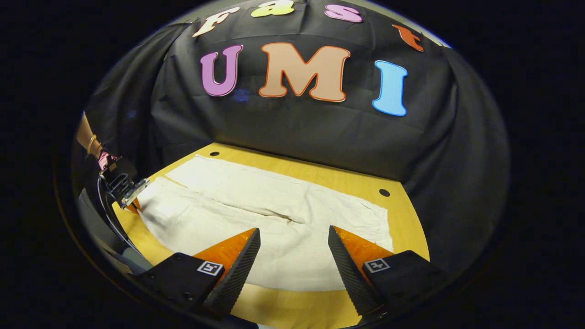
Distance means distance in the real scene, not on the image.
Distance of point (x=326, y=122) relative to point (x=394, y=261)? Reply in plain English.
The real-world distance between point (x=394, y=261) and point (x=326, y=122) is approximately 607mm.
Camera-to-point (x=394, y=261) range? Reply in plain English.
The scene depth at point (x=394, y=261) is 63mm.
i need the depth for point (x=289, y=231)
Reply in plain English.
The picture puts point (x=289, y=231) at a depth of 340mm.
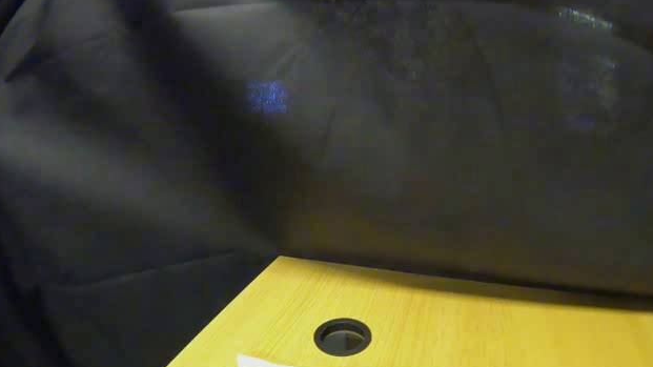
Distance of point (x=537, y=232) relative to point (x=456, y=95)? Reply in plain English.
The real-world distance between point (x=456, y=95) and point (x=537, y=232) is approximately 162mm.
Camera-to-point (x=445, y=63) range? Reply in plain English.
The scene depth at point (x=445, y=63) is 233mm.
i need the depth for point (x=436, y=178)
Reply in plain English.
The picture puts point (x=436, y=178) at a depth of 277mm.
